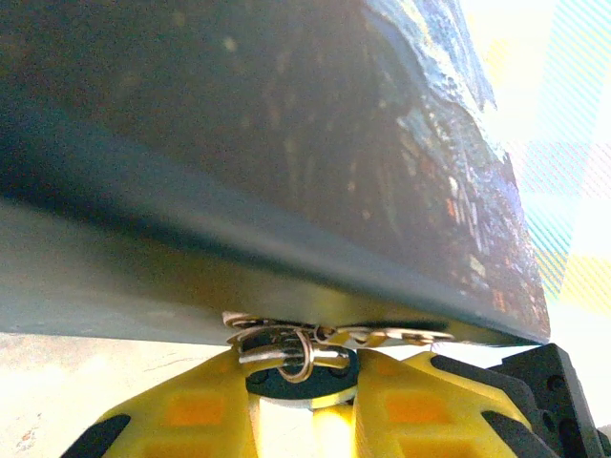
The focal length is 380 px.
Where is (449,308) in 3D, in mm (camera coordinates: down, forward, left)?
(15, 72, -29)

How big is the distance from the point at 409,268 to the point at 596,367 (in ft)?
2.280

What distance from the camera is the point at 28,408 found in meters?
0.125

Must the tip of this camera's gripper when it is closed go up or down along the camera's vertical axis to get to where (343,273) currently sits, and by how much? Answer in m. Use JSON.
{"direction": "up", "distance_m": 0.029}

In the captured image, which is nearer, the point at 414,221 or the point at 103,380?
the point at 414,221

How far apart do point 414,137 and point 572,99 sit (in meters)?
0.688

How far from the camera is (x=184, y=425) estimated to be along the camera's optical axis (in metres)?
0.061

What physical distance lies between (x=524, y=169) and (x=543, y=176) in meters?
0.030

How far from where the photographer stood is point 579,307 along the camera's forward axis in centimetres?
57.8

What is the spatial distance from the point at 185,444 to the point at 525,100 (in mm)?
742

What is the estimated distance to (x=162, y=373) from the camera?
0.170 m

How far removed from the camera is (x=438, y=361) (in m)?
0.127

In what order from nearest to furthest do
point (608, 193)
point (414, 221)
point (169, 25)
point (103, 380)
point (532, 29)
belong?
1. point (169, 25)
2. point (414, 221)
3. point (103, 380)
4. point (608, 193)
5. point (532, 29)

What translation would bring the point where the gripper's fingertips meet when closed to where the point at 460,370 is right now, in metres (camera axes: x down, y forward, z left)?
(0.012, 0.033, -0.053)

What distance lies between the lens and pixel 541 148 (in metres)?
0.614

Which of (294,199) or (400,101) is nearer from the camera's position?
(294,199)

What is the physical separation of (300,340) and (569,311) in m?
0.663

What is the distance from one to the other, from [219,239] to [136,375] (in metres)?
0.144

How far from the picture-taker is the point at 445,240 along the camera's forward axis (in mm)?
76

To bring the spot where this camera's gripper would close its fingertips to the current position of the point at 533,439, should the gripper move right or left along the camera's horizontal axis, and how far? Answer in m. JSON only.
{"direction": "right", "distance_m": 0.034}

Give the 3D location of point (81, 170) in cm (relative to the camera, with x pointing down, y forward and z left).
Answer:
(-0.5, 3.3, 2.0)

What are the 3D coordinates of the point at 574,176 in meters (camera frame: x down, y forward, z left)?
(-0.086, 0.588, -0.435)

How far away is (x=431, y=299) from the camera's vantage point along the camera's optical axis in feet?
0.222

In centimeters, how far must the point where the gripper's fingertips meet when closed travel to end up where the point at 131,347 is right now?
9.4

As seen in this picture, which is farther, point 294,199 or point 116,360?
point 116,360

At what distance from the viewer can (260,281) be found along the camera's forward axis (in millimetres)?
52

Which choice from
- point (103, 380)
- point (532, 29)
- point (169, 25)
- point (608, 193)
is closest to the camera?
point (169, 25)
